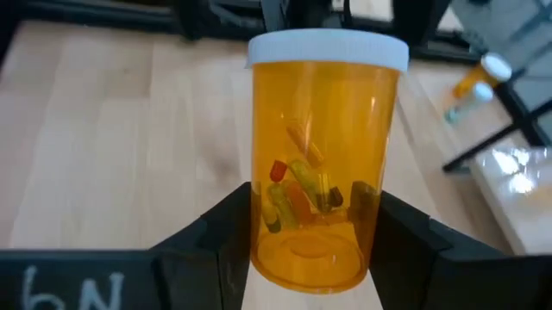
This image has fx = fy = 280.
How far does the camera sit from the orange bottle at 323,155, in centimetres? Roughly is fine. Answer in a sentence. The distance between the lens and the orange bottle at 323,155 is 7 centimetres.
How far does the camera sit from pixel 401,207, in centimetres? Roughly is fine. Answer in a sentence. The distance between the lens and pixel 401,207 is 8 centimetres.
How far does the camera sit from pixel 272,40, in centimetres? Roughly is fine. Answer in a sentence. The distance between the lens and pixel 272,40 is 7 centimetres.
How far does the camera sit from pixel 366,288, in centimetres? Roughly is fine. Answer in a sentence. The distance between the lens and pixel 366,288 is 27 centimetres.
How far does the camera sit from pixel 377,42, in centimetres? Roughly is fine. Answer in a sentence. The distance between the lens and pixel 377,42 is 6 centimetres.
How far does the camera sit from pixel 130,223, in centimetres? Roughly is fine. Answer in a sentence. The distance between the lens and pixel 130,223 is 24 centimetres.
